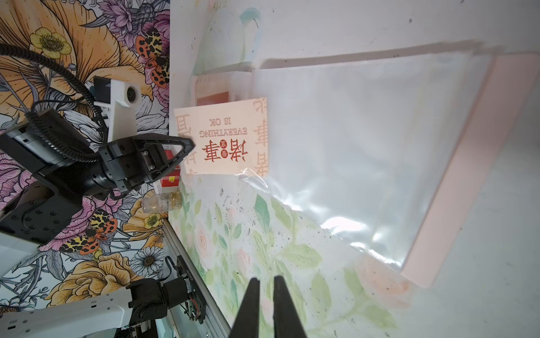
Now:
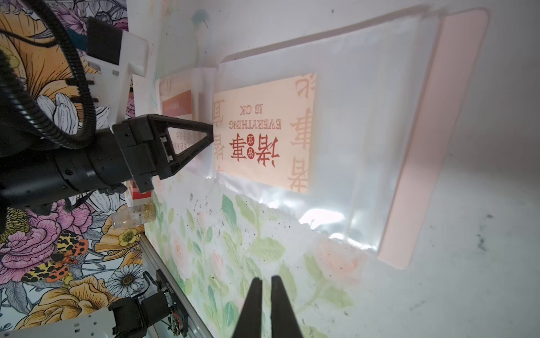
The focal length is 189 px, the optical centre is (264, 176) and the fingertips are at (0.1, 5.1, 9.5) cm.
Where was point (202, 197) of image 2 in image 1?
[234, 194]
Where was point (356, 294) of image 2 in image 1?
[402, 318]
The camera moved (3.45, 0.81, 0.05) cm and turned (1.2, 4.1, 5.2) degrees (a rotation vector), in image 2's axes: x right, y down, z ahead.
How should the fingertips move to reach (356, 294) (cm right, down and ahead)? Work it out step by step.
Match in image 1: (402, 318)
Lens distortion: small
Without the rotation = (402, 318) rotated by (-1.2, -4.1, -5.2) degrees = (396, 305)
Shift in x = 396 - 356 = 40 px
Pixels from centre = 396 - 264 = 132 px
Depth = (focal length × move right - pixels from centre × move ahead) / shift = (189 × 3.45 - 132 × 0.05) / 40 = (652.05 - 6.6) / 40 = 645.45 / 40 = 16.1 cm
Right of the camera ≈ 7.8 cm
Down from the camera ≈ 9.4 cm
From the fingertips = (right, down, depth) - fingertips = (7.8, 9.4, 16.1) - (0.1, 5.1, 9.5) = (7.7, 4.3, 6.6) cm
Is that point where the fingertips would close? no
